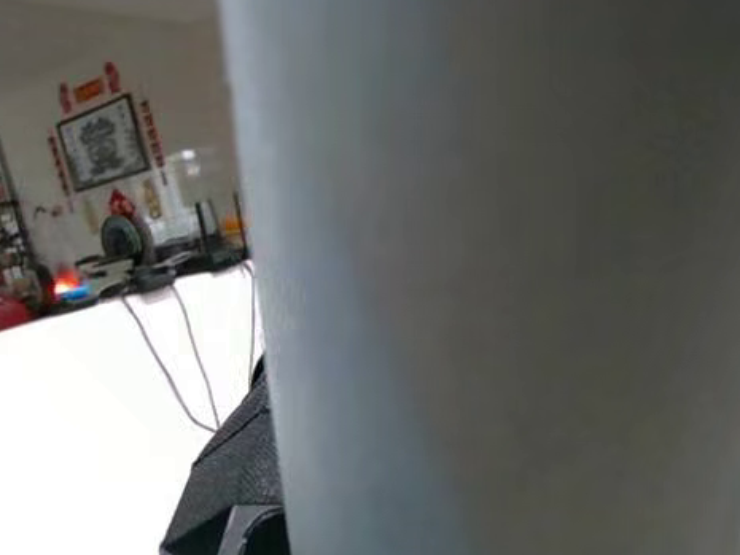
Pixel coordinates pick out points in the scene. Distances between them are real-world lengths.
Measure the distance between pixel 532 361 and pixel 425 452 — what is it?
1.2 centimetres

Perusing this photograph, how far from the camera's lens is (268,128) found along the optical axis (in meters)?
0.053

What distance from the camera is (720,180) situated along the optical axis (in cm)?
4.7

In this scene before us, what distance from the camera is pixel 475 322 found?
0.052 metres

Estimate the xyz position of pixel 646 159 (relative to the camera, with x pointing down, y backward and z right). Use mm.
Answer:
(-9, -47, 21)

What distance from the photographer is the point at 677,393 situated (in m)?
0.051

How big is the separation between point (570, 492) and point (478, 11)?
0.039m

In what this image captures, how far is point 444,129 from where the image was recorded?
4.9cm

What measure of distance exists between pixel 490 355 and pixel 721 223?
2.1cm

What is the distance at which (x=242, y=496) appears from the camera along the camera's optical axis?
7.3 cm

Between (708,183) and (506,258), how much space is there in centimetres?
1.6

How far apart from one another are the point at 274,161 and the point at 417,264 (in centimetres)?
1.5

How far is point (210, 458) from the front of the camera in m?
0.086

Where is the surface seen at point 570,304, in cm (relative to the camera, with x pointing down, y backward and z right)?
(0.2, -5.0, 1.6)

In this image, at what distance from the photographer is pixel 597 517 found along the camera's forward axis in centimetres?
5.5

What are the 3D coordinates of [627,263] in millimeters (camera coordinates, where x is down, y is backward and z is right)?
(-1, -49, 20)

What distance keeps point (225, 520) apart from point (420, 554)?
25mm

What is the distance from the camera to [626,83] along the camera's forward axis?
0.046 meters
